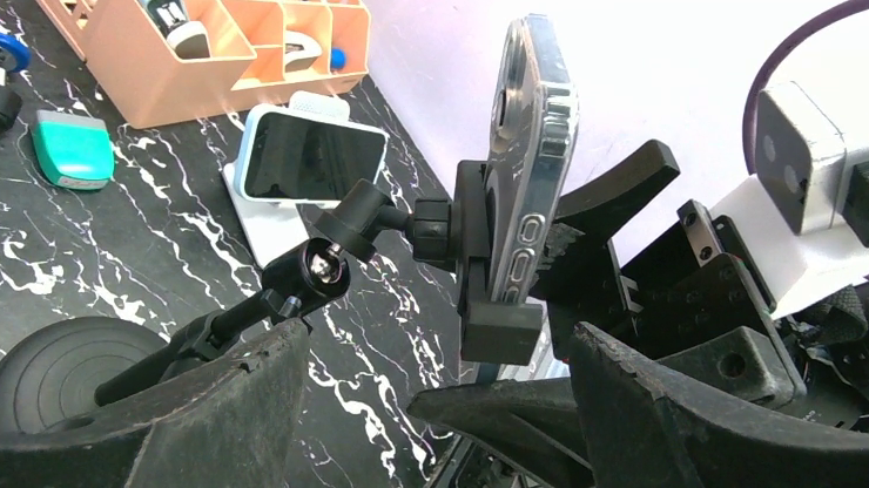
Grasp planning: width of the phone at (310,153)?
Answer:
Around 0.079 m
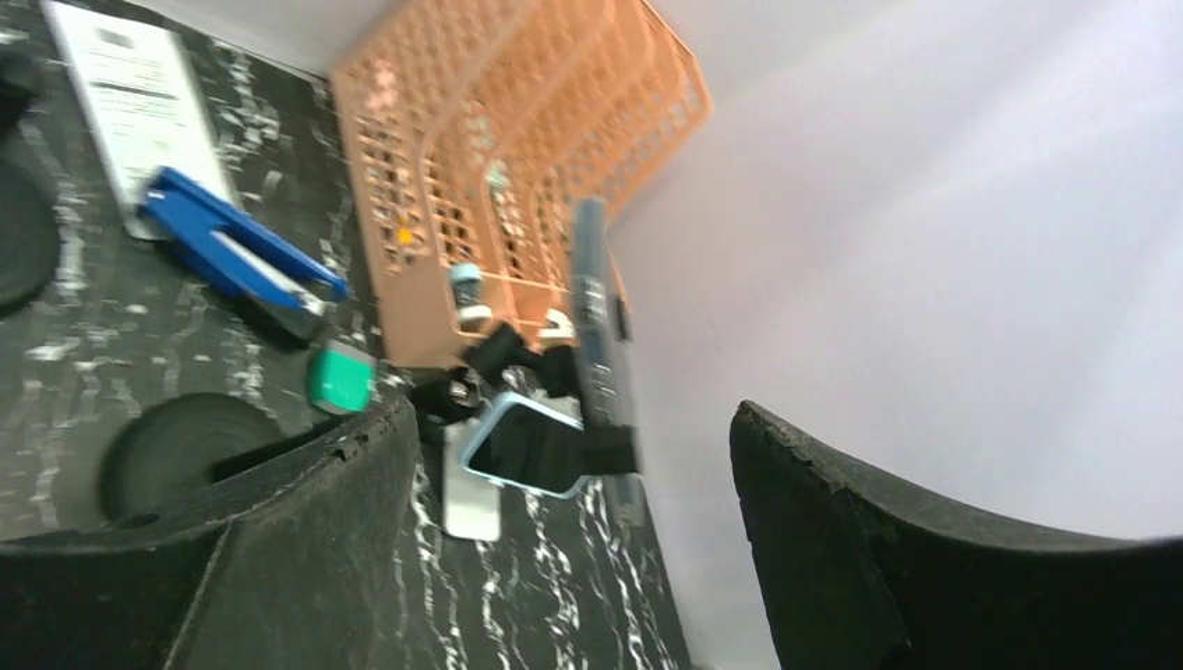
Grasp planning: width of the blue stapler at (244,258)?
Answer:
Around 0.055 m
